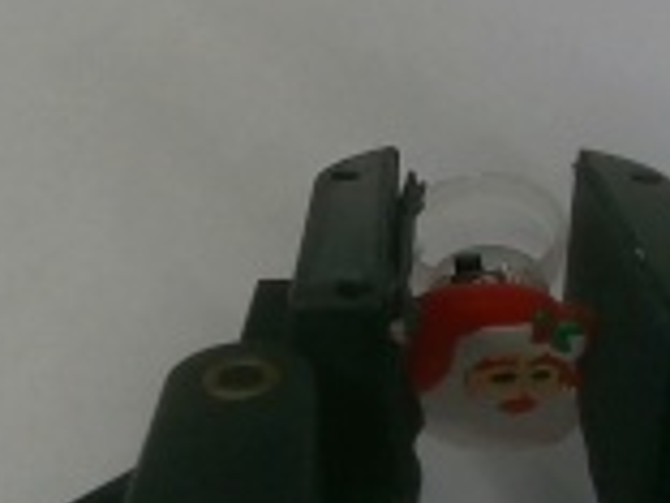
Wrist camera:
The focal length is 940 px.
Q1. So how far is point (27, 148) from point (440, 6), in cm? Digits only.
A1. 7.7

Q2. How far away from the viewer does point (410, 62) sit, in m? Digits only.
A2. 0.163

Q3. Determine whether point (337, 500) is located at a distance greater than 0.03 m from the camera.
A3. yes

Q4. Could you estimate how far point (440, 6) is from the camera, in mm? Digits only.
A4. 167

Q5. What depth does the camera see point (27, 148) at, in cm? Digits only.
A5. 16.2

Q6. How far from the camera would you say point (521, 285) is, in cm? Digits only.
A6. 8.4

